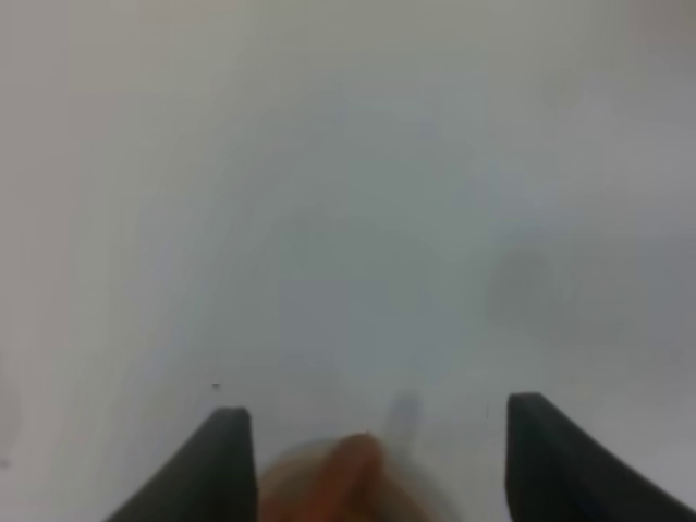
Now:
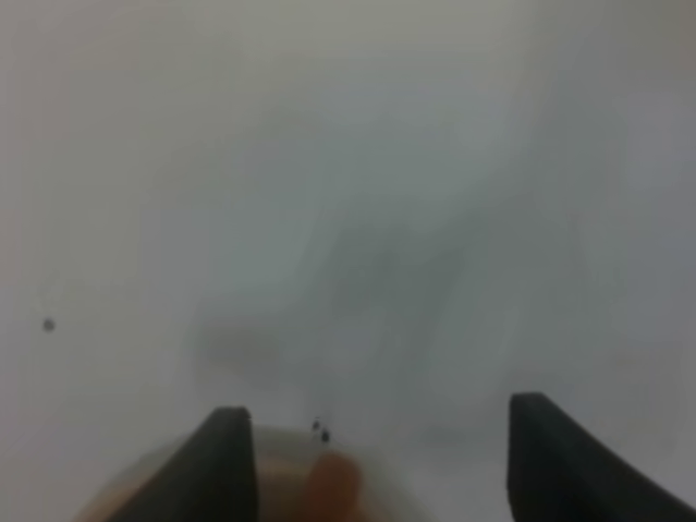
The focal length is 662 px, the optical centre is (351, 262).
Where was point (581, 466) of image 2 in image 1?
on the gripper
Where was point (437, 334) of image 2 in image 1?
[426, 379]
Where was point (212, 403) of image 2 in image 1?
[297, 437]
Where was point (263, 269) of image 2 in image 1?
[319, 350]
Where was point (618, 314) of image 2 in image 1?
[539, 355]
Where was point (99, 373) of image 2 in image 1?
hidden
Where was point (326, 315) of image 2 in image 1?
[358, 375]
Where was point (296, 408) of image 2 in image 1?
[346, 436]
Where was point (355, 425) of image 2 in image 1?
[383, 444]
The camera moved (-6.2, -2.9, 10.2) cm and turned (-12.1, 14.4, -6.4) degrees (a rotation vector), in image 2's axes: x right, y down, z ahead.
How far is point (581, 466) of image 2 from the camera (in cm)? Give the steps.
Same point in image 1: it moves with the camera, so can't triangulate
Depth ≈ 8.9 cm
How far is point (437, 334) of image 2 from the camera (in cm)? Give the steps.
Same point in image 1: (426, 379)
Lens distortion: small
Without the rotation = (426, 379) rotated by (12.1, -14.4, 6.4) degrees = (253, 236)
Shift in x = 253 − 437 = -184 px
Pixels from centre = 253 − 351 = -98 px
Depth = (focal length × move right − pixels from centre × move ahead) / shift = (662 × (-6.2) − (-98) × 10.2) / (-184) = (-4104.4 − (-999.6)) / (-184) = -3104.8 / (-184) = 16.9 cm
